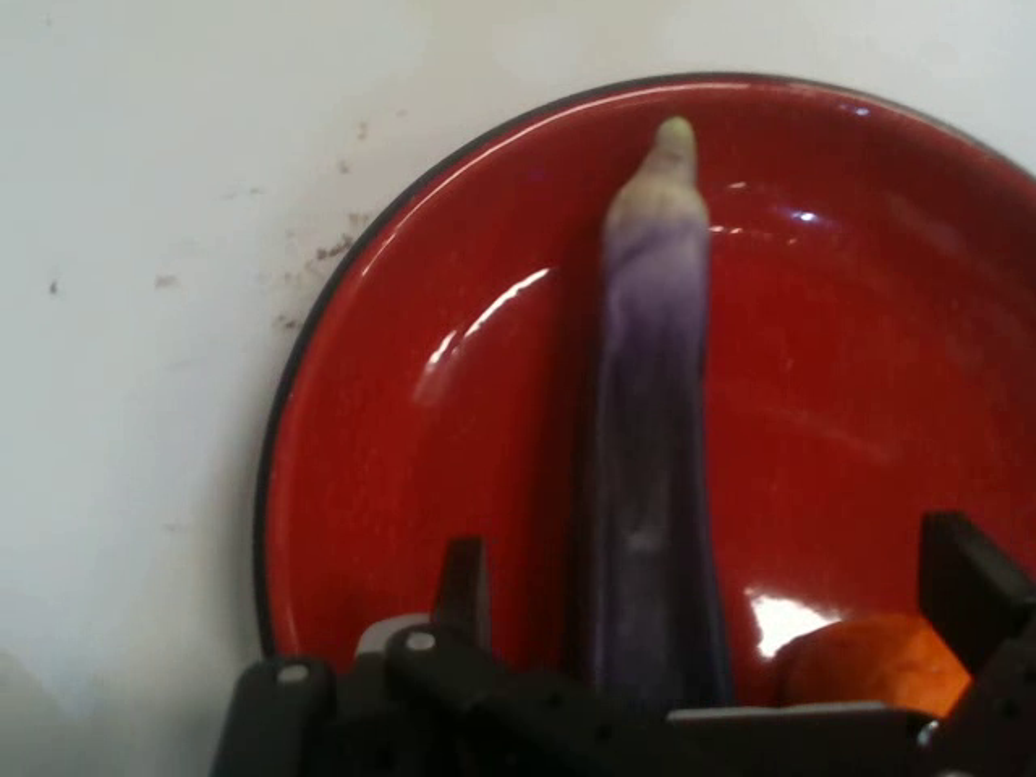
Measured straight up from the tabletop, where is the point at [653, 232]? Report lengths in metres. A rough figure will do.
0.04 m
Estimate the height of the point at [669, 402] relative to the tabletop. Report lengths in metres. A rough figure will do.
0.04 m
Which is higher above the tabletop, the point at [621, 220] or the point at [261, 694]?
the point at [261, 694]
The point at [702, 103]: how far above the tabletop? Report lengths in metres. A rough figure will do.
0.03 m
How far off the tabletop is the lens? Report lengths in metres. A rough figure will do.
0.26 m
